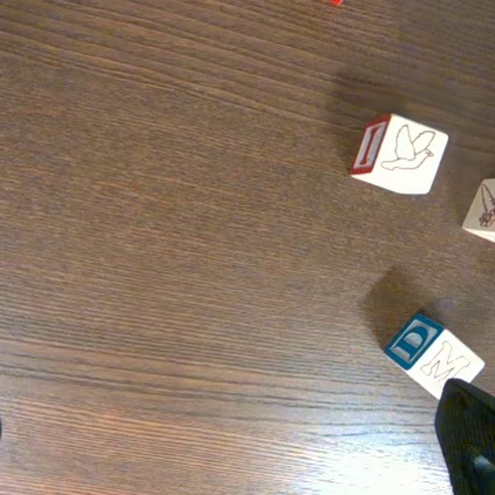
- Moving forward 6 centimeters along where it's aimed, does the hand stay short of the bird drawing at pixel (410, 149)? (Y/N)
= Y.
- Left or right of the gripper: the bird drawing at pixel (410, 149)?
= right
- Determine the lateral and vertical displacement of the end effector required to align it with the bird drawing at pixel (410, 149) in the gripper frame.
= Right by 9.0 centimeters, up by 2.2 centimeters.
